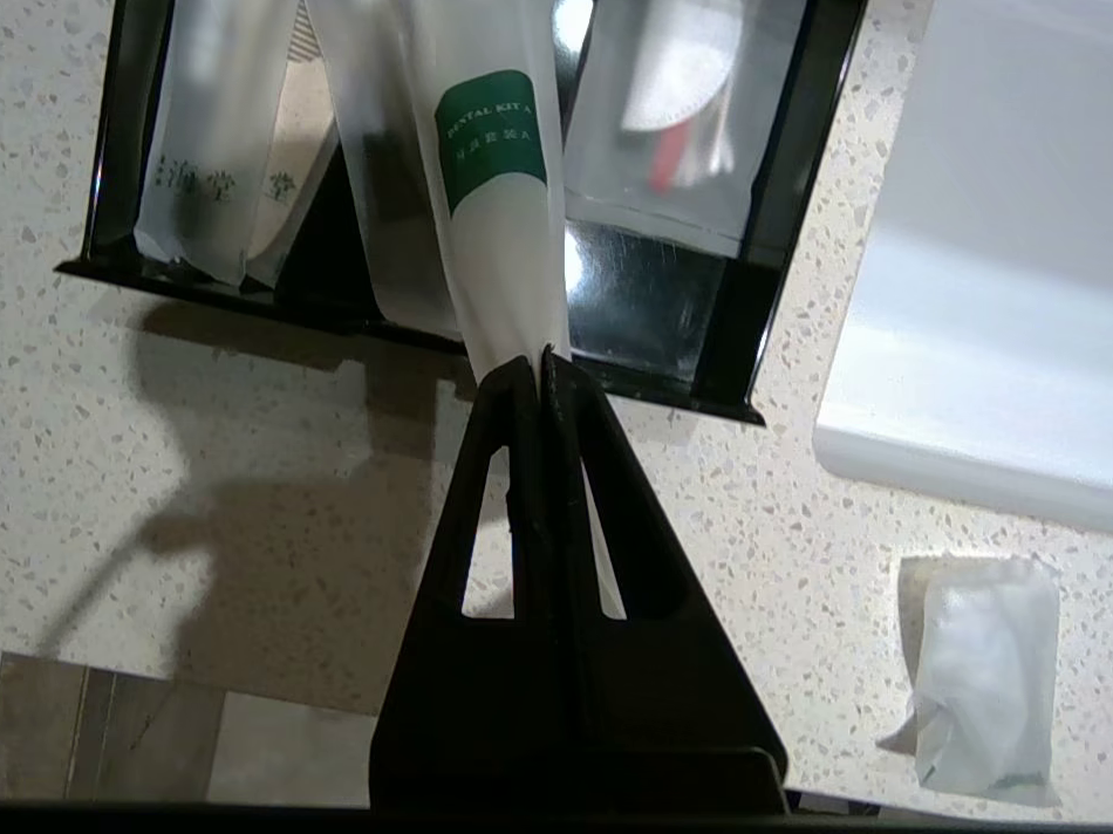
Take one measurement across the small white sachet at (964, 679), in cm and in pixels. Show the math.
Actual size: about 5.0 cm
Opposite edges: (914, 677), (1055, 683)
Apparent size = sqrt((1055 - 914)^2 + (683 - 677)^2) = 141 px
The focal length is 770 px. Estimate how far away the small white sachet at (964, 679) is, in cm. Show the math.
Depth = focal length * actual size / apparent size = 770 * 5.0 / 141 = 27.3 cm
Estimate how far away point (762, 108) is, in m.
0.24
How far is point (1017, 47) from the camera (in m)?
0.37
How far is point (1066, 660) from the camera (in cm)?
30.0
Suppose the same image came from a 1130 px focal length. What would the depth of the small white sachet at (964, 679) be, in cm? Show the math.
Depth = focal length * actual size / apparent size = 1130 * 5.0 / 141 = 40.1 cm
